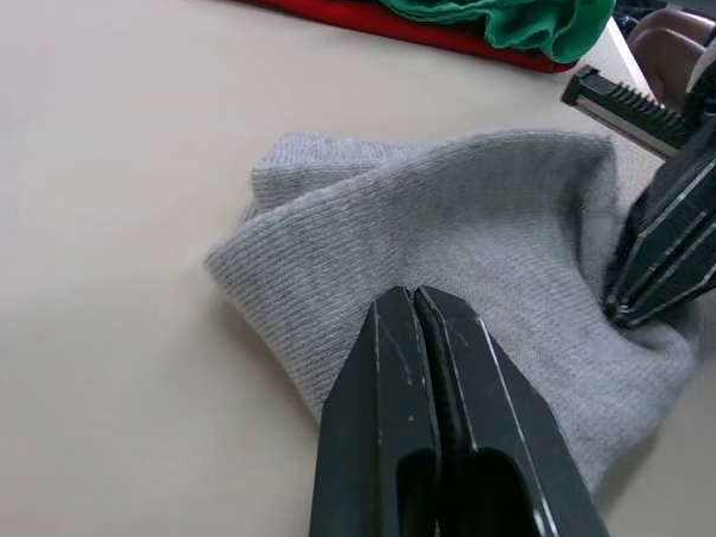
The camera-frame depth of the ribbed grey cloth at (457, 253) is 12 centimetres.
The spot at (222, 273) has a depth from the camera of 9 centimetres.
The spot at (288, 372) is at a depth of 9 centimetres.
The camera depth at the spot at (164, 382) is 9 centimetres.
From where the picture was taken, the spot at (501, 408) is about 6 centimetres away.
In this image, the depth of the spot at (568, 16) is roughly 24 centimetres.
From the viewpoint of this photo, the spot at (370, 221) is 9 centimetres away.
